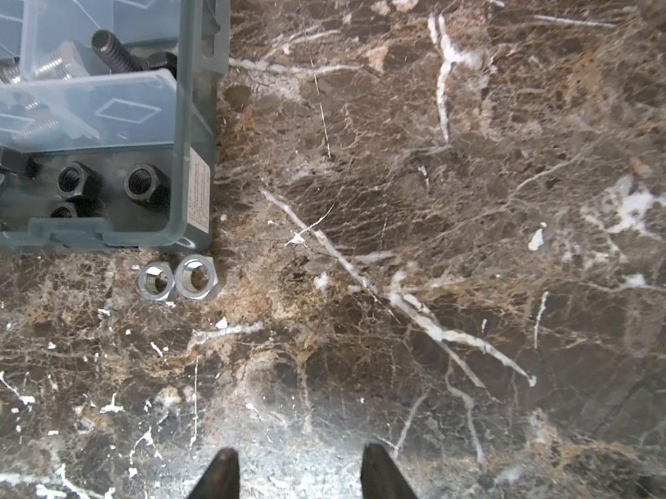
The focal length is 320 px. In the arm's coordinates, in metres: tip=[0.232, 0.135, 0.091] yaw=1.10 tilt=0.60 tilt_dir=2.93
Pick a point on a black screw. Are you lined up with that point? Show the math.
Black screw: pixel (110, 50)
Where the gripper would land if it went straight down: (324, 399)
Error right in the picture: about -0.107 m
Error up in the picture: about 0.171 m
Picture right, in the arm's axes = (cos(yaw), sin(yaw)) = (cos(1.10), sin(1.10)) = (0.454, 0.891)
Picture up, in the arm's axes = (-sin(yaw), cos(yaw)) = (-0.891, 0.454)
Move = error right * picture right + error up * picture up = -0.107 * (0.454, 0.891) + 0.171 * (-0.891, 0.454) = (-0.201, -0.018) m
Goal = tip + move = (0.232, 0.135) + (-0.201, -0.018) = (0.031, 0.117) m
Length of the move = sqrt((-0.201)^2 + (-0.018)^2) = 0.202 m
Lined up (within 0.02 m)? 0.202 >= 0.02, so no
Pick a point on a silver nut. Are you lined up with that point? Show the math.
Silver nut: pixel (196, 263)
Where the gripper would land if it went straight down: (324, 399)
Error right in the picture: about -0.071 m
Error up in the picture: about 0.068 m
Picture right, in the arm's axes = (cos(yaw), sin(yaw)) = (cos(1.10), sin(1.10)) = (0.454, 0.891)
Picture up, in the arm's axes = (-sin(yaw), cos(yaw)) = (-0.891, 0.454)
Move = error right * picture right + error up * picture up = -0.071 * (0.454, 0.891) + 0.068 * (-0.891, 0.454) = (-0.093, -0.032) m
Goal = tip + move = (0.232, 0.135) + (-0.093, -0.032) = (0.139, 0.103) m
Length of the move = sqrt((-0.093)^2 + (-0.032)^2) = 0.098 m
Lined up (within 0.02 m)? 0.098 >= 0.02, so no
